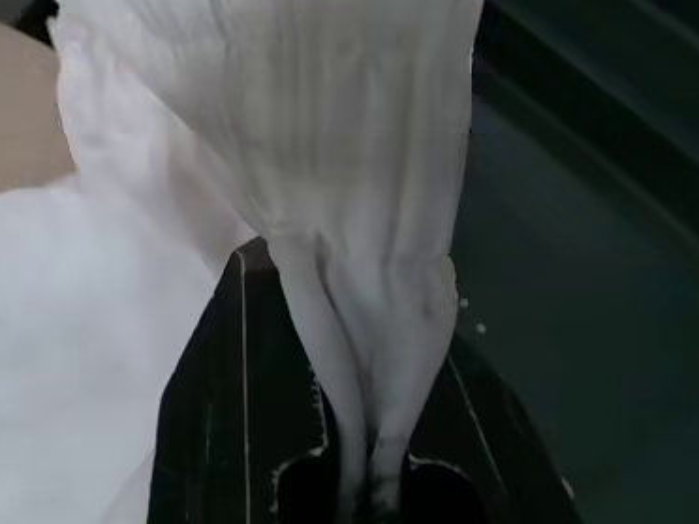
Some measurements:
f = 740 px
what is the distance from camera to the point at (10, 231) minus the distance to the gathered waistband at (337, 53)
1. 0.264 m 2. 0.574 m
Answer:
1
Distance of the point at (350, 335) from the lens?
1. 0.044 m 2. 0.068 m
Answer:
2
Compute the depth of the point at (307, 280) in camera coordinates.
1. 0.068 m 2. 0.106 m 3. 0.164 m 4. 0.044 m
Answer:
1
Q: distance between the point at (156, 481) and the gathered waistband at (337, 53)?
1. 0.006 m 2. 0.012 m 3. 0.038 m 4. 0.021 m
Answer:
3
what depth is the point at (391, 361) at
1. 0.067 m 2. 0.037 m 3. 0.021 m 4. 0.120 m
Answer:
1
